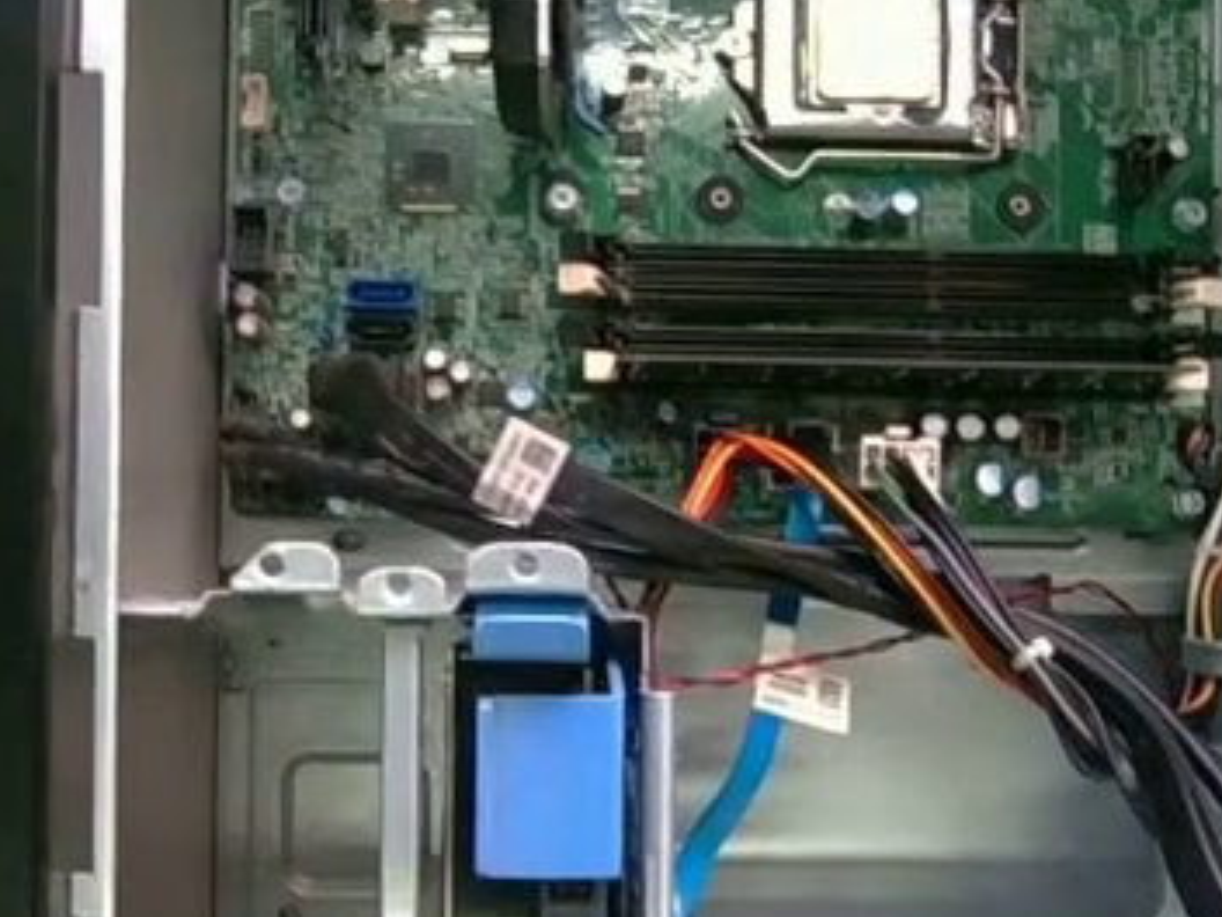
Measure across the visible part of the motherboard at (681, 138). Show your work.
Actual size: about 24.2 cm
Opposite edges: (234, 138), (1209, 138)
Size in the image = 1209 - 234 = 975 px
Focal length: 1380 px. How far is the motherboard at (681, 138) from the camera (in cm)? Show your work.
Distance from the camera = focal length * actual size / size in the image = 1380 * 24.2 / 975 = 34.3 cm
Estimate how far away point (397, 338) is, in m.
0.33
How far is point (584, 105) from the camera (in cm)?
32.5
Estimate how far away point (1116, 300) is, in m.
0.34
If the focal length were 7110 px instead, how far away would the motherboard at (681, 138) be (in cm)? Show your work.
Distance from the camera = focal length * actual size / size in the image = 7110 * 24.2 / 975 = 176.5 cm
